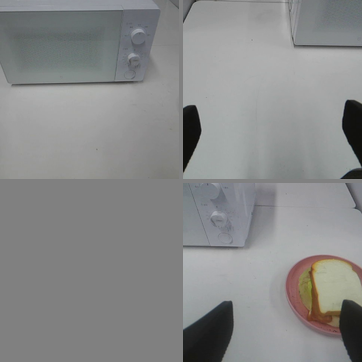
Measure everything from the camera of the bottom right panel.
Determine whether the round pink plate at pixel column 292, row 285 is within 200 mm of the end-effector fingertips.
no
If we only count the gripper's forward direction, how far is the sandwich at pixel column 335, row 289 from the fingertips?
around 242 mm
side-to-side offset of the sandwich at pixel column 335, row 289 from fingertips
right 107 mm
